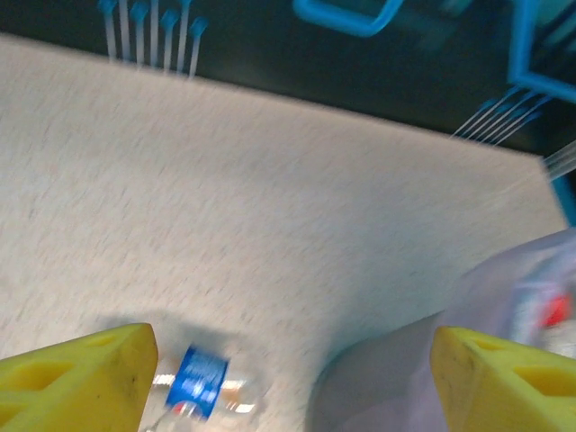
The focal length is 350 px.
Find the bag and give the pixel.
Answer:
(504, 298)

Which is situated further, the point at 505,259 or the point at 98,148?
the point at 98,148

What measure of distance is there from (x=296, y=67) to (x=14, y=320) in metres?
0.465

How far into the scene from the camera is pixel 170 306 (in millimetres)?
380

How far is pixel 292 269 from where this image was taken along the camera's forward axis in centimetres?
44.6

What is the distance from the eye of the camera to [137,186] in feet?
1.394

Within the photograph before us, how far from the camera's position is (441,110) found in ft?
2.045

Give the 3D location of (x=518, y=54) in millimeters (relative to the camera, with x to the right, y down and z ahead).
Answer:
(350, -244, 525)

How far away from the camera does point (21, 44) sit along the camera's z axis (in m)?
0.457

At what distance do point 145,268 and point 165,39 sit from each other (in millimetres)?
310

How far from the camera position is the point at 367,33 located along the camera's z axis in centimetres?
48.2

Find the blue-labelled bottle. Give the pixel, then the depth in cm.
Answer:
[199, 383], 30.5 cm

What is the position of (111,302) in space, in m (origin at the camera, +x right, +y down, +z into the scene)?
(-0.184, 0.091, 0.362)

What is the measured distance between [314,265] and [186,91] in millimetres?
312

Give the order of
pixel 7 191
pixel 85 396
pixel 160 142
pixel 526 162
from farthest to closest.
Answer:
pixel 526 162, pixel 160 142, pixel 7 191, pixel 85 396

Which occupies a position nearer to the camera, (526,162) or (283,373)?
(283,373)

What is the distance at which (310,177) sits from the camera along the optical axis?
0.519 metres

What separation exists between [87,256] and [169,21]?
1.023 ft

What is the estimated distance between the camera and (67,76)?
458mm
